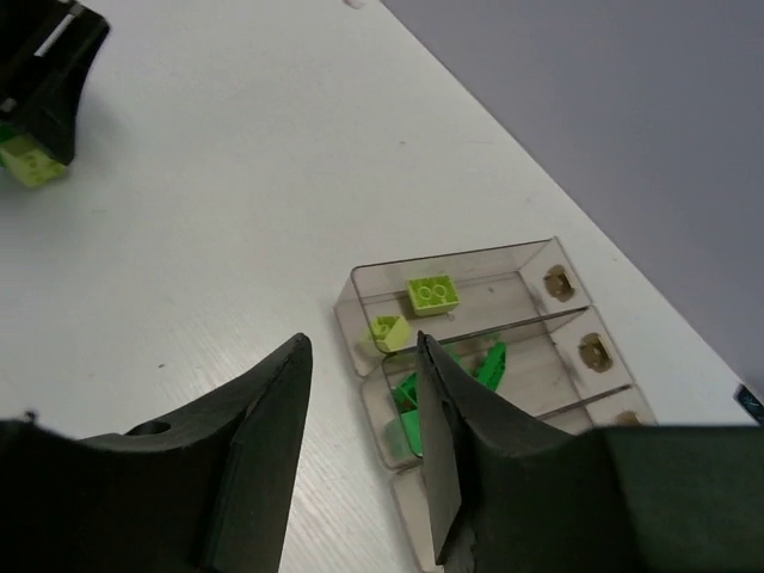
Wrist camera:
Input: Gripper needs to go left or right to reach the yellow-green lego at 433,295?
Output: Right
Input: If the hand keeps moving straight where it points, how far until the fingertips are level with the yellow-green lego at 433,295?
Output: 195 mm
